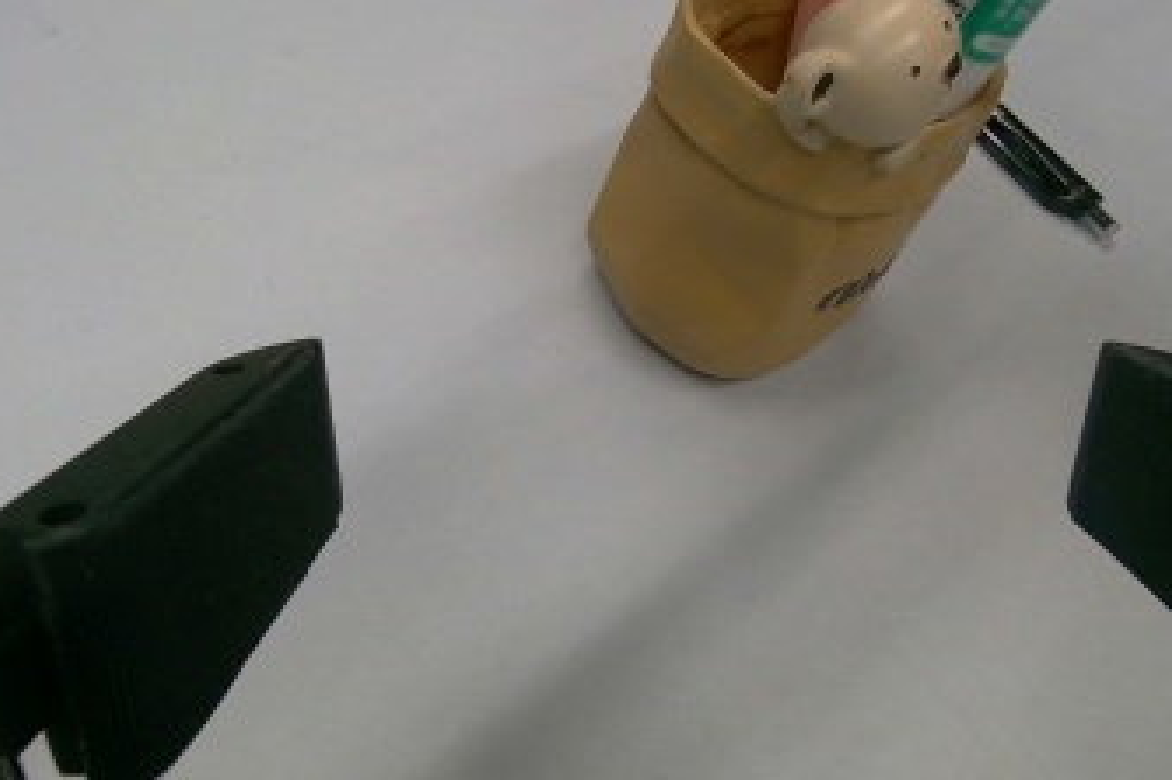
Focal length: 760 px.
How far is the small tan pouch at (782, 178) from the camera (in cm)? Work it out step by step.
Real size ≈ 6.5 cm
Edges: (647, 91), (894, 251)
Size in pixels = √((894 − 647)² + (251 − 91)²) = 294 px
Depth = focal length × real size / size in pixels = 760 × 6.5 / 294 = 16.8 cm
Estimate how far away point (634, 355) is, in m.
0.20
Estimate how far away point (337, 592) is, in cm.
15.1
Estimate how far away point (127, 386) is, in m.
0.17
